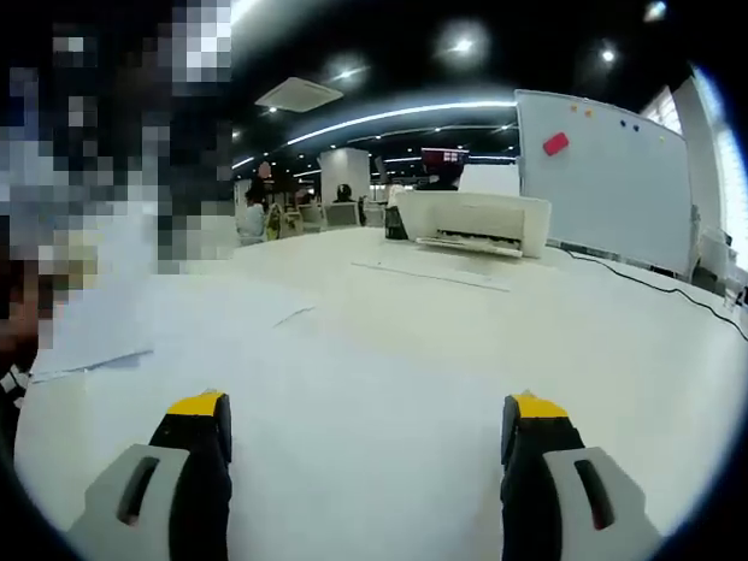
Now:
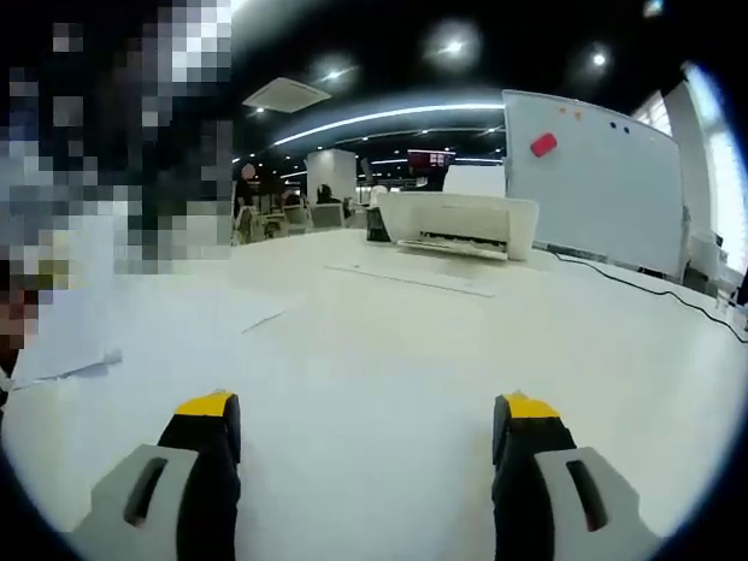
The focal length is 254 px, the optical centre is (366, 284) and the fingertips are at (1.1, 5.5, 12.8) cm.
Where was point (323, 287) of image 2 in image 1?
[342, 283]
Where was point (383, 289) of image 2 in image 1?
[401, 286]
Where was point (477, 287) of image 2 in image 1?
[493, 283]
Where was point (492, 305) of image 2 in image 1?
[506, 302]
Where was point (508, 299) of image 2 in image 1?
[524, 294]
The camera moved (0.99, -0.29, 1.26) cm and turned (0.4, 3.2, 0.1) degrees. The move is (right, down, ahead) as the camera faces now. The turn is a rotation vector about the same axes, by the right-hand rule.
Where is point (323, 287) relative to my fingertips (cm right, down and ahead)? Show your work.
In image 1: (342, 283)
Lens distortion: small
With the camera's turn undone = (342, 283) rotated by (-0.4, -3.2, -0.1) degrees = (328, 285)
Parallax in x = 328 - 323 = 5 px, too small to triangulate
Estimated depth: about 34.7 cm
Right of the camera = (x - centre x) * depth / focal length = (323 - 366) * 34.7 / 254 = -5.9 cm
Down from the camera = (y - centre y) * depth / focal length = (287 - 284) * 34.7 / 254 = 0.4 cm
Offset = (right, down, depth) - fingertips = (-5.9, 0.4, 34.7) - (1.1, 5.5, 12.8) = (-7.0, -5.1, 21.9) cm
Would closing now pinch that exact spot? no
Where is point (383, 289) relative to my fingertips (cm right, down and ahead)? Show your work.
In image 1: (401, 286)
Lens distortion: small
With the camera's turn undone = (401, 286) rotated by (-0.4, -3.2, -0.1) degrees = (387, 288)
Parallax in x = 387 - 383 = 4 px, too small to triangulate
Estimated depth: about 33.9 cm
Right of the camera = (x - centre x) * depth / focal length = (383 - 366) * 33.9 / 254 = 2.3 cm
Down from the camera = (y - centre y) * depth / focal length = (289 - 284) * 33.9 / 254 = 0.7 cm
Offset = (right, down, depth) - fingertips = (2.3, 0.7, 33.9) - (1.1, 5.5, 12.8) = (1.2, -4.8, 21.1) cm
Would closing now pinch that exact spot? no
